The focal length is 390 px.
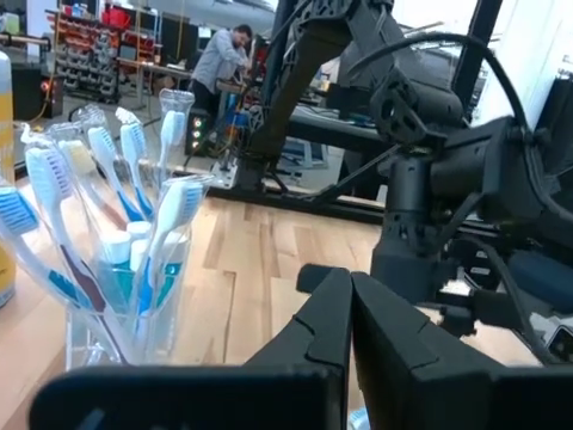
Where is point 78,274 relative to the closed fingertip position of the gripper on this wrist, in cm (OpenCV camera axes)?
(-12.9, 1.1, 10.5)

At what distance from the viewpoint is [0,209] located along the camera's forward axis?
17.4 cm

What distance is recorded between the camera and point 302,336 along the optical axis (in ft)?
0.220

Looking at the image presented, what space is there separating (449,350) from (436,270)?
0.836 ft

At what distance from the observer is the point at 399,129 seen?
1.030 feet

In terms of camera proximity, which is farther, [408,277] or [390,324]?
[408,277]

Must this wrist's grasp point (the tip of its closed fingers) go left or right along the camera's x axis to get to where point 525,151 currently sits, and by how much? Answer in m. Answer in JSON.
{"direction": "right", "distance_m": 0.146}

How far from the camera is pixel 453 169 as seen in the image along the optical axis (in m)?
0.285

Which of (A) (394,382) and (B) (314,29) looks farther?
(B) (314,29)

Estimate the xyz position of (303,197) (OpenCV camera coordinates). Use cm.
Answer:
(3.0, -2.9, 65.6)

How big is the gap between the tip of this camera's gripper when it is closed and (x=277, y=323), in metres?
0.271

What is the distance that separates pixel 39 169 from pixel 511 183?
0.275m

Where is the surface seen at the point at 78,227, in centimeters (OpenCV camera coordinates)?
(-10.8, 0.7, 20.8)

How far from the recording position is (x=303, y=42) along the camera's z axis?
49.8 cm

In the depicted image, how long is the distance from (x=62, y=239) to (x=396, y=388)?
18.6cm

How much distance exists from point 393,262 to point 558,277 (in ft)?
3.851

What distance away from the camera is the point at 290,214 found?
0.624 meters

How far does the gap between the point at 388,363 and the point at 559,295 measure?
4.380 ft

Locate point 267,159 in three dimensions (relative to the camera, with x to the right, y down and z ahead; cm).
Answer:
(-3.0, -9.5, 67.1)

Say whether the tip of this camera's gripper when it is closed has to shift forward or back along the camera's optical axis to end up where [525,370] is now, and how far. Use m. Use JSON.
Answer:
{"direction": "back", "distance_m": 0.074}

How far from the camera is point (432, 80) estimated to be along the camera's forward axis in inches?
12.49

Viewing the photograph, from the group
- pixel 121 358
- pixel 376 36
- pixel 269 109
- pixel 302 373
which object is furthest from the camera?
pixel 269 109

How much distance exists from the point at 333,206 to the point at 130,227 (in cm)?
41.6

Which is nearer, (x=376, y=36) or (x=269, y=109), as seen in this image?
(x=376, y=36)

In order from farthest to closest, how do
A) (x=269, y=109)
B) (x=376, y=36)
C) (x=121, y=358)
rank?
(x=269, y=109) > (x=376, y=36) > (x=121, y=358)

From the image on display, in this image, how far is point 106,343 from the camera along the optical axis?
0.241m

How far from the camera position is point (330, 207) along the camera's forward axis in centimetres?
65.5
